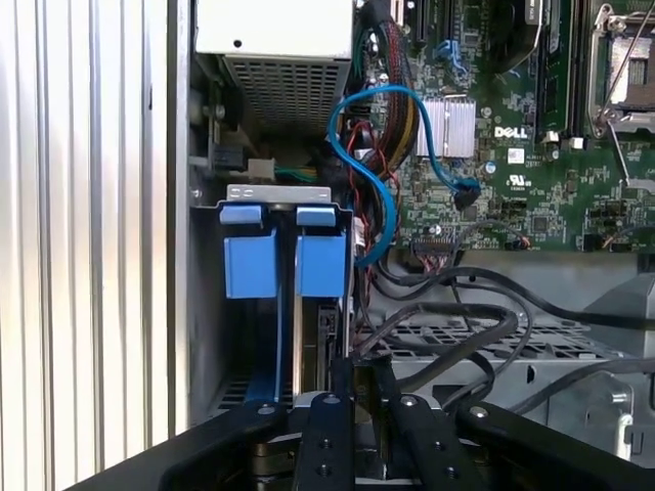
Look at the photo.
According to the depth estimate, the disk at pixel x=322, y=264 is 175 millimetres from the camera.
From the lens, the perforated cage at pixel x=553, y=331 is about 307 millimetres away.
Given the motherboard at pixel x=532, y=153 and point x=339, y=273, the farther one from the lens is the motherboard at pixel x=532, y=153.
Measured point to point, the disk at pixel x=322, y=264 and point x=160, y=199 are 201 millimetres apart.
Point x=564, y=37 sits 292 millimetres from the camera.
